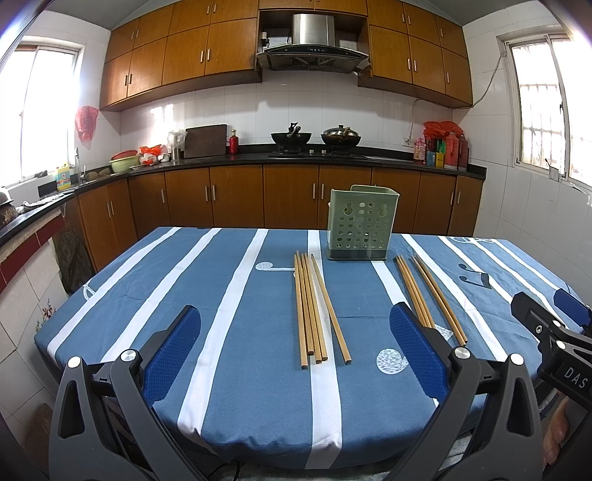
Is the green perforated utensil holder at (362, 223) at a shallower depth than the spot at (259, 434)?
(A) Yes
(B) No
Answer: B
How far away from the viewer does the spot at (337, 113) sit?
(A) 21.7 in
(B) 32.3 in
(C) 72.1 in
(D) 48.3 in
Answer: C
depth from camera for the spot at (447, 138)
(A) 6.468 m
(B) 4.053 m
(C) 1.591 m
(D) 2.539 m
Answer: C
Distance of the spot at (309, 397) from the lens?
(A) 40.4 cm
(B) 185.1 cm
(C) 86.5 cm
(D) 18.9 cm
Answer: D
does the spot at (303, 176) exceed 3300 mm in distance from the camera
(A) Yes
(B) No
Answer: B
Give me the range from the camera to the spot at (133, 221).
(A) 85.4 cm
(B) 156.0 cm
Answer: B
